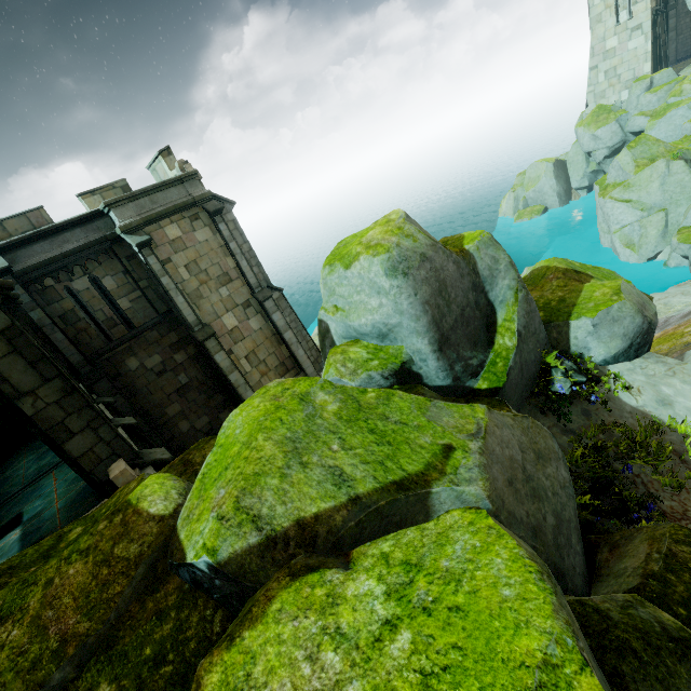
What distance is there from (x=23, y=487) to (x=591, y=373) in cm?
1375

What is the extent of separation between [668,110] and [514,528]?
1870 inches

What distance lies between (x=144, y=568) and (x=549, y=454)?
4.48m

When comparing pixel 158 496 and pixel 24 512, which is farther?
pixel 24 512

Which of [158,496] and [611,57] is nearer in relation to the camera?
[158,496]

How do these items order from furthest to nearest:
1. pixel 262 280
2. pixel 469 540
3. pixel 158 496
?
1. pixel 262 280
2. pixel 158 496
3. pixel 469 540

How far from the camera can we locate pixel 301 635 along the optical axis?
192 cm

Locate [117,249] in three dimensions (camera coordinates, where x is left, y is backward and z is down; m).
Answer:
(9.90, -14.98, -4.14)

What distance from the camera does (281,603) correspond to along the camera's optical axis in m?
2.15

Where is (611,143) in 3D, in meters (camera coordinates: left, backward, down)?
(-28.84, -37.44, -21.94)

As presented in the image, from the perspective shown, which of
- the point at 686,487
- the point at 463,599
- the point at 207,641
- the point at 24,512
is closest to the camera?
the point at 463,599

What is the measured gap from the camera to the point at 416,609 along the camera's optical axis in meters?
1.76

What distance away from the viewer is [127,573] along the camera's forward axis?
3238 millimetres

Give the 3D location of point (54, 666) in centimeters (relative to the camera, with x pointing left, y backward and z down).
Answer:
(233, -276, 257)

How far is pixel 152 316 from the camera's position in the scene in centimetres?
1605

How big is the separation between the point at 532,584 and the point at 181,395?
57.6 ft

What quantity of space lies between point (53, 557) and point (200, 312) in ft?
43.7

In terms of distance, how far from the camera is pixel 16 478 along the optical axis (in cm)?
962

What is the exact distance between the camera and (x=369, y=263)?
18.1 ft

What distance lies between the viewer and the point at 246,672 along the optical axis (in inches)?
72.7

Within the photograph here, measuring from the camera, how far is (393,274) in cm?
538

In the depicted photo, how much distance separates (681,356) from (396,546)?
9.19 meters
